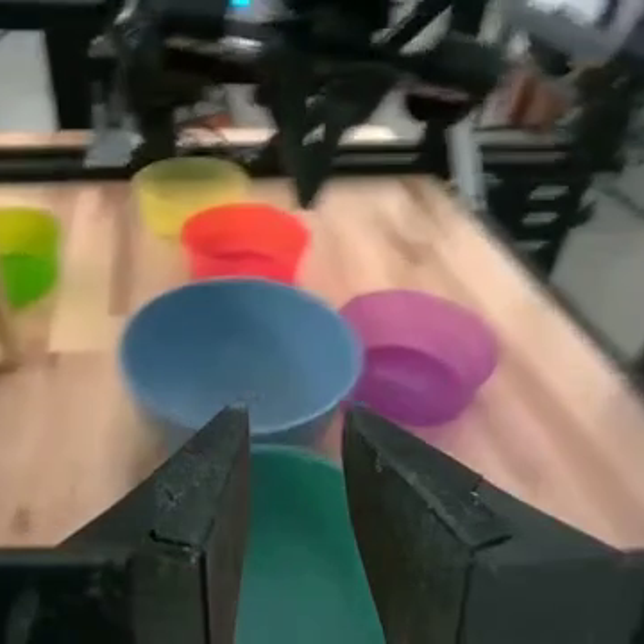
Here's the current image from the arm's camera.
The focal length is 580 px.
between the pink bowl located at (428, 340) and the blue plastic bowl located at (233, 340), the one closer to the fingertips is the blue plastic bowl.
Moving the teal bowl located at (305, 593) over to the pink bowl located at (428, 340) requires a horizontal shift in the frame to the right.
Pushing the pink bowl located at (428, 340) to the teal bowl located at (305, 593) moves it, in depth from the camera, closer
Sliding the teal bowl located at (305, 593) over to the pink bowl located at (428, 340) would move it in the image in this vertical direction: up.
